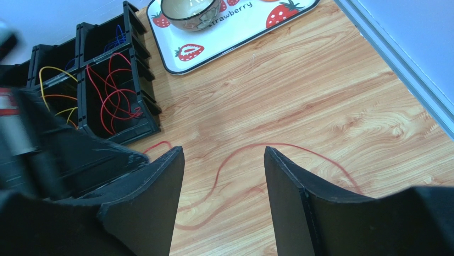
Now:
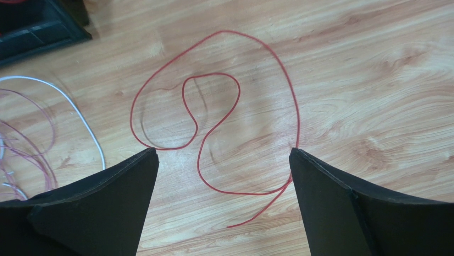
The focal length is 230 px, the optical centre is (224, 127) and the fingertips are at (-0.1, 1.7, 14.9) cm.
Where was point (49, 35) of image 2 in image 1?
[140, 130]
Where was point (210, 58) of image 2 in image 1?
[226, 137]
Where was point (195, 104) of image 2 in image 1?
[216, 165]
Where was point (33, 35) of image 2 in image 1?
[133, 130]
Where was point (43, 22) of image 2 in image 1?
[139, 124]
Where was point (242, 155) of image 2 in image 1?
[250, 198]
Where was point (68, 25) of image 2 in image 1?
[151, 124]
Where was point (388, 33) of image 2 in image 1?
[333, 111]
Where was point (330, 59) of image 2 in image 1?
[300, 129]
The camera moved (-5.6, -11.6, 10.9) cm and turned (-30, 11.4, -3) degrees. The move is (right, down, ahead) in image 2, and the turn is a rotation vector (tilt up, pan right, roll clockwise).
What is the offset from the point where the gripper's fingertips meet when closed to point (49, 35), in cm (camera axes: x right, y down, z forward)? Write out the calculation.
Same point in image 1: (140, 130)
Lens distortion: small
Without the rotation = (140, 130) rotated by (30, -11.4, 3) degrees = (66, -17)
Disparity in y = -17 - 35 = -52 px
Pixels from centre = -17 - 127 = -144 px
Depth = (focal length * move down - pixels from centre * move ahead) / disparity = (230 * (-11.6) - (-144) * 10.9) / (-52) = (-2668 - (-1569.6)) / (-52) = -1098.4 / (-52) = 21.1 cm
Right of the camera ~ -16.3 cm
Down from the camera ~ -8.6 cm
From the fingertips = (right, down, depth) - fingertips = (-16.3, -8.6, 21.1) - (-0.1, 1.7, 14.9) = (-16.2, -10.3, 6.2) cm
Between the fingers? no
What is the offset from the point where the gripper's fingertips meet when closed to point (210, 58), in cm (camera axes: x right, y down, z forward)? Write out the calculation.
Same point in image 1: (226, 137)
Lens distortion: small
Without the rotation = (226, 137) rotated by (30, -11.4, 3) degrees = (179, 4)
Disparity in y = 4 - 58 = -54 px
Pixels from centre = 4 - 127 = -123 px
Depth = (focal length * move down - pixels from centre * move ahead) / disparity = (230 * (-11.6) - (-123) * 10.9) / (-54) = (-2668 - (-1340.7)) / (-54) = -1327.3 / (-54) = 24.6 cm
Right of the camera = (x - centre x) * depth / focal length = (210 - 224) * 24.6 / 230 = -1.5 cm
Down from the camera = (y - centre y) * depth / focal length = (58 - 127) * 24.6 / 230 = -7.4 cm
From the fingertips = (right, down, depth) - fingertips = (-1.5, -7.4, 24.6) - (-0.1, 1.7, 14.9) = (-1.4, -9.1, 9.7) cm
Between the fingers? no
